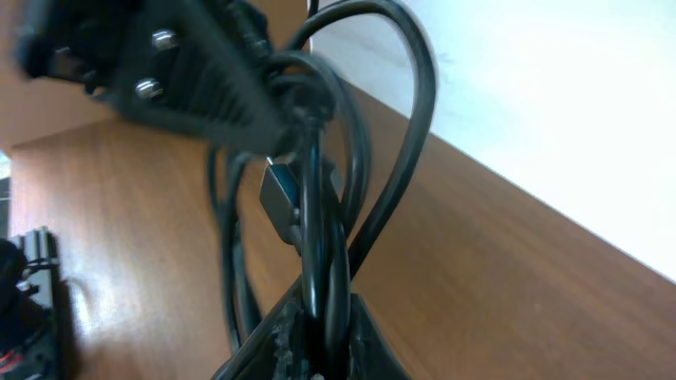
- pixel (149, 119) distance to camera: 14.0 centimeters
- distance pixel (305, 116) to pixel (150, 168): 68.4 centimeters
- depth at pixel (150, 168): 70.5 centimeters
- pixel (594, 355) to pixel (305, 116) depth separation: 29.2 centimeters
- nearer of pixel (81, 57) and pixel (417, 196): Pixel (81, 57)
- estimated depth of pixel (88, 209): 61.9 centimeters
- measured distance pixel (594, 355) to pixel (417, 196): 33.2 centimeters
